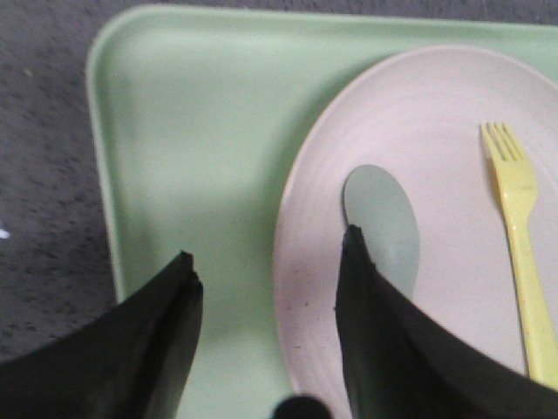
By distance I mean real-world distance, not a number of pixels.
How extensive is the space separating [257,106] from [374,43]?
7.9cm

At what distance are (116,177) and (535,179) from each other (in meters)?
0.233

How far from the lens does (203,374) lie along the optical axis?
183 millimetres

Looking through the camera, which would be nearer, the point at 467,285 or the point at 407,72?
the point at 407,72

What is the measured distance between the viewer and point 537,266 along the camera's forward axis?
0.258m

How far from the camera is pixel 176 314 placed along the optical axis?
0.097 metres

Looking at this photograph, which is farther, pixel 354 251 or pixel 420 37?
pixel 420 37

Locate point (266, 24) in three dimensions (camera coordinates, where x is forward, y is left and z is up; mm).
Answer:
(209, 6, 81)

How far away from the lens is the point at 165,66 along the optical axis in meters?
0.196

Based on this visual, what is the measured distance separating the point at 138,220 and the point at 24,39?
89 mm

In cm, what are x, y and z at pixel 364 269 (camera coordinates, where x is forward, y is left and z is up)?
(10.9, -2.1, -2.0)

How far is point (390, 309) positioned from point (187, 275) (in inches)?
1.94

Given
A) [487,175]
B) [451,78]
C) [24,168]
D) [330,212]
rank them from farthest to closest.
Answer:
[487,175]
[451,78]
[330,212]
[24,168]

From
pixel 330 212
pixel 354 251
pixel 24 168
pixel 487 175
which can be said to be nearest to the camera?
pixel 354 251

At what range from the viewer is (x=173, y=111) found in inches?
7.65

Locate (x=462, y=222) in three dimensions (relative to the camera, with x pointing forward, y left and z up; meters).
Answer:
(0.241, -0.102, -0.018)

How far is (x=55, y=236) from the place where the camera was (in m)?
0.174

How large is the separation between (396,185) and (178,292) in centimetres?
14.6

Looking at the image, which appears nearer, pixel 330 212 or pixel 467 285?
pixel 330 212

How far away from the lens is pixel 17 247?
0.552ft

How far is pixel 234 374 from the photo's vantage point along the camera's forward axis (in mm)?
187

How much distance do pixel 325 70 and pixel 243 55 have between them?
0.044 metres

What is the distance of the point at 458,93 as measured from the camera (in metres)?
0.237
